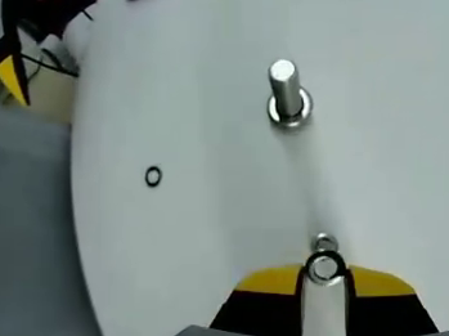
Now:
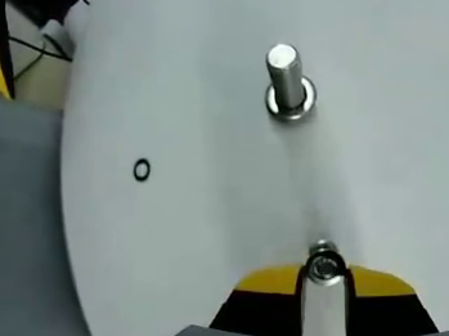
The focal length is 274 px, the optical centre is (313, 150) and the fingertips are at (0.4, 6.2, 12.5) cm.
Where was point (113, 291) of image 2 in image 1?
[123, 294]
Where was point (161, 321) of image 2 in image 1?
[166, 322]
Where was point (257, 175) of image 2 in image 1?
[260, 179]
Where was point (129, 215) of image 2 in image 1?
[138, 221]
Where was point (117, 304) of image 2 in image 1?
[127, 307]
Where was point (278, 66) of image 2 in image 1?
[279, 79]
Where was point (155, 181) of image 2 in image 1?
[164, 187]
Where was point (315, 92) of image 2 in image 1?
[312, 101]
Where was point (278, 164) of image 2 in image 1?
[278, 169]
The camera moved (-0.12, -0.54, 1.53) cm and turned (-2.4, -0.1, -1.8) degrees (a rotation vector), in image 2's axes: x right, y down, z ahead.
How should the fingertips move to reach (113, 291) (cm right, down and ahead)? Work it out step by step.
Same point in image 1: (123, 294)
Lens distortion: too large to triangulate
Depth ≈ 16.2 cm
Right of the camera ≈ -17.0 cm
Down from the camera ≈ 12.0 cm
From the fingertips = (right, down, depth) - fingertips = (-17.0, 12.0, 16.2) - (0.4, 6.2, 12.5) = (-17.4, 5.8, 3.7) cm
If I closed now, would that point be between the fingertips? no
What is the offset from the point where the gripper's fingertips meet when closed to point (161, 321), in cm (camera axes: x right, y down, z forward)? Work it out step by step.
Same point in image 1: (166, 322)
Lens distortion: too large to triangulate
Depth ≈ 15.8 cm
Right of the camera ≈ -11.9 cm
Down from the camera ≈ 13.4 cm
From the fingertips = (right, down, depth) - fingertips = (-11.9, 13.4, 15.8) - (0.4, 6.2, 12.5) = (-12.3, 7.2, 3.3) cm
If I closed now, would that point be between the fingertips? no
